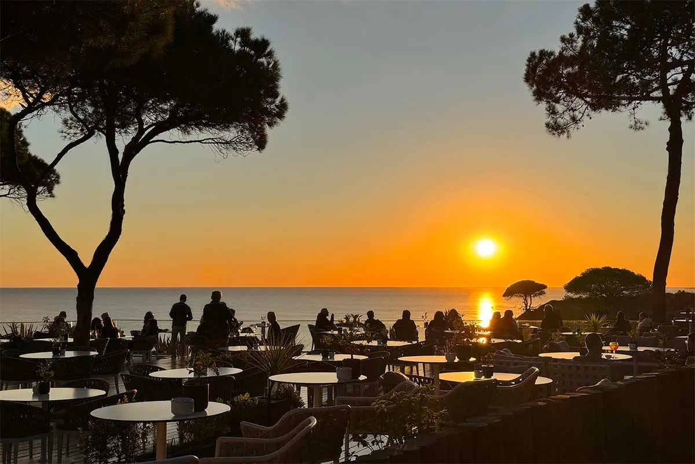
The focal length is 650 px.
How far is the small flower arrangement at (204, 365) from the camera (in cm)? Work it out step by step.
Edges: (189, 368), (218, 368)
Physical size ≈ 22.7 cm
Size in the image = 218 - 189 = 29 px
Depth = focal length · physical size / size in the image = 650 · 22.7 / 29 = 508.8 cm
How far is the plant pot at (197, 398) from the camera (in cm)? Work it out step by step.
Edges: (196, 382), (196, 412)
Physical size ≈ 17.8 cm
Size in the image = 412 - 382 = 30 px
Depth = focal length · physical size / size in the image = 650 · 17.8 / 30 = 385.7 cm
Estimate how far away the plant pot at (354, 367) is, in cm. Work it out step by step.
Edges: (351, 358), (351, 379)
Physical size ≈ 17.6 cm
Size in the image = 379 - 358 = 21 px
Depth = focal length · physical size / size in the image = 650 · 17.6 / 21 = 544.8 cm
